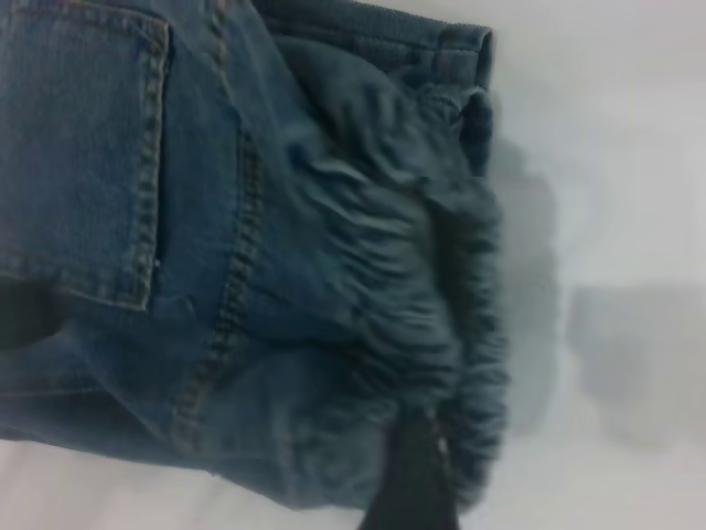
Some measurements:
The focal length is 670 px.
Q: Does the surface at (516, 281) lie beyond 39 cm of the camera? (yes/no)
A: No.
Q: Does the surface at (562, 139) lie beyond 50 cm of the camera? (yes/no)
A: No.
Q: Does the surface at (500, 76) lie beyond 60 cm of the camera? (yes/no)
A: No.
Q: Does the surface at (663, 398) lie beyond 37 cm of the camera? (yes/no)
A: No.
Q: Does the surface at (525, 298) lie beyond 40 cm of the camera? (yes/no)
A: No.
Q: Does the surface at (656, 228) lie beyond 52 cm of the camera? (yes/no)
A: No.
